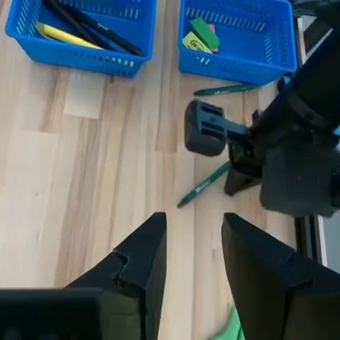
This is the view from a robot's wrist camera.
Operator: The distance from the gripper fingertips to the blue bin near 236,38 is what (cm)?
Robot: 40.4 cm
